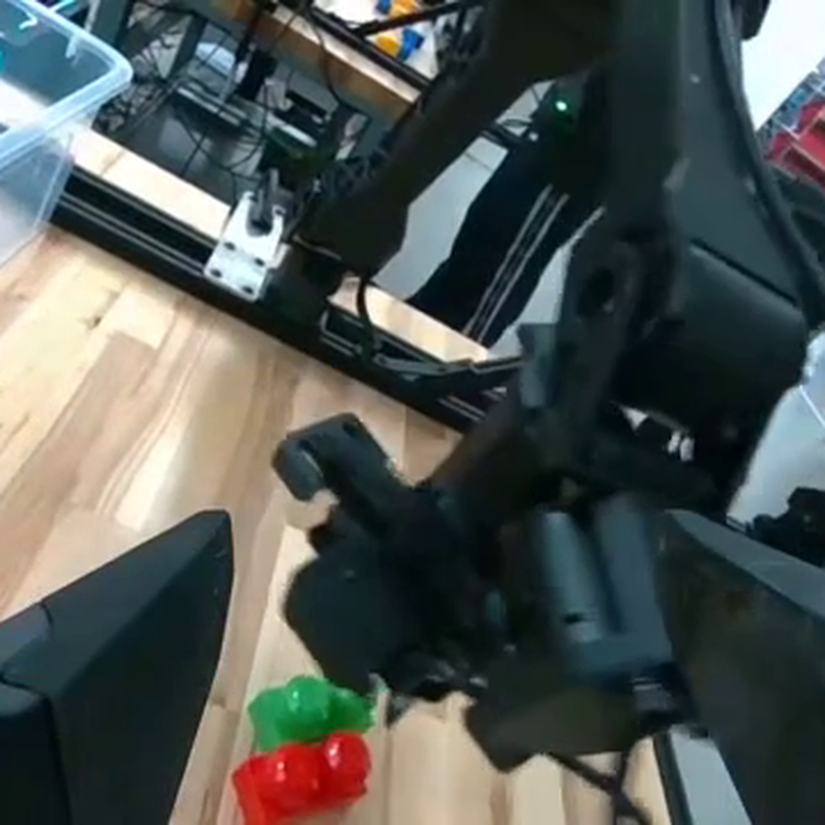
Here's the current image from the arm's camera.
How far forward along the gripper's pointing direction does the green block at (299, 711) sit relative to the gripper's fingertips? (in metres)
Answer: It's 0.212 metres.
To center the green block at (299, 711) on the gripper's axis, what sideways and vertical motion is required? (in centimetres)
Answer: It's 5.4 centimetres to the left and 21.7 centimetres down in the gripper's frame.
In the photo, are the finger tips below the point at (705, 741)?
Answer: No.
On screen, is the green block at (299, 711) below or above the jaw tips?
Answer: In the photo, the green block at (299, 711) is below the jaw tips.
